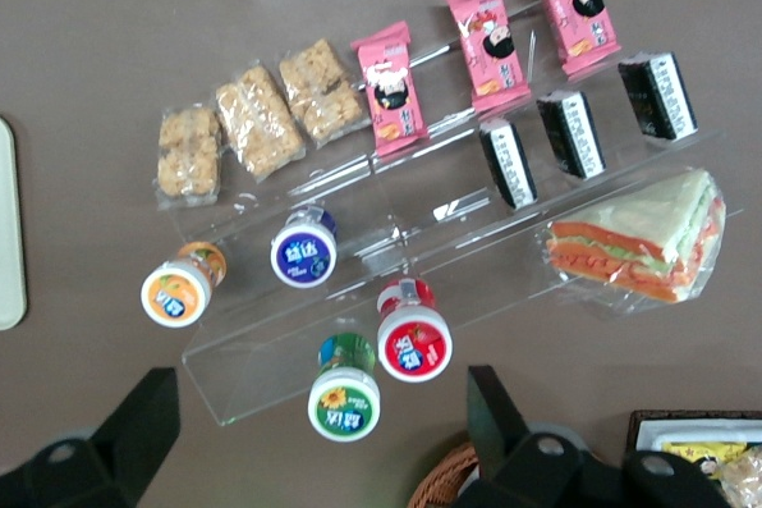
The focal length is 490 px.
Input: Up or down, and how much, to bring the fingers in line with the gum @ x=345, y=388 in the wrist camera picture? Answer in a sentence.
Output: To line the gripper up with the gum @ x=345, y=388 in its own frame, it must move 4.5 in down.
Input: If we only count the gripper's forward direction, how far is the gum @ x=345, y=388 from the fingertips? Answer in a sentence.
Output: Ignoring sideways offset, the gum @ x=345, y=388 is ahead of the fingertips along the approach axis by 8.0 in.
